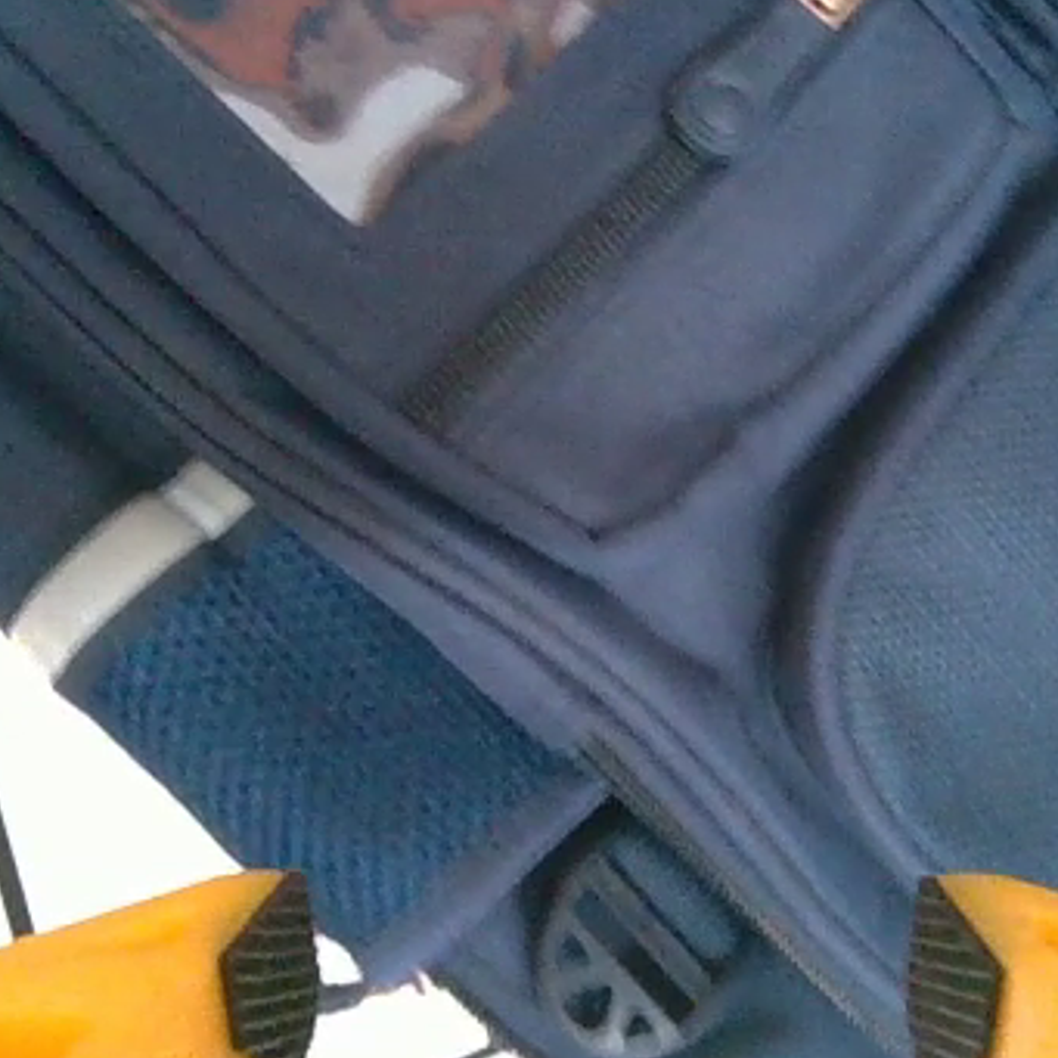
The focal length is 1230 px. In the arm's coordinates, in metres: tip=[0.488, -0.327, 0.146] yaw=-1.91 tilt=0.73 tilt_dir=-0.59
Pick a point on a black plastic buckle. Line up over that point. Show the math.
Black plastic buckle: pixel (615, 963)
Where the gripper would land: (468, 858)
Error right in the image ≈ 0.022 m
Error up in the image ≈ -0.015 m
Image right, in the arm's axes = (cos(yaw), sin(yaw)) = (cos(-1.91), sin(-1.91)) = (-0.333, -0.943)
Image up, in the arm's axes = (-sin(yaw), cos(yaw)) = (0.943, -0.333)
Move = error right · image right + error up · image up = 0.022 · (-0.333, -0.943) + (-0.015) · (0.943, -0.333) = (-0.021, -0.016) m
Goal = tip + move = (0.488, -0.327) + (-0.021, -0.016) = (0.467, -0.343) m
Length of the move = √((-0.021)² + (-0.016)²) = 0.026 m
Lined up already (within 0.02 m)? 0.026 ≥ 0.02, so no
